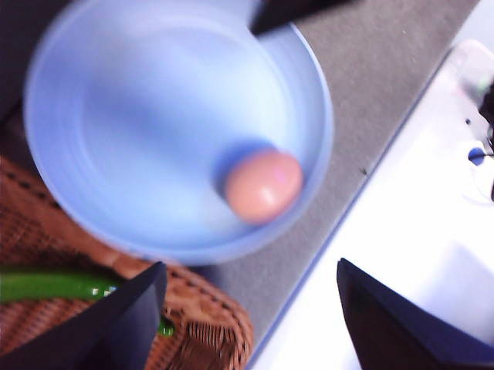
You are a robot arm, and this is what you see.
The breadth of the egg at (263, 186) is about 2.2 inches.
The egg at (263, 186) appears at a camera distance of 8.7 inches.
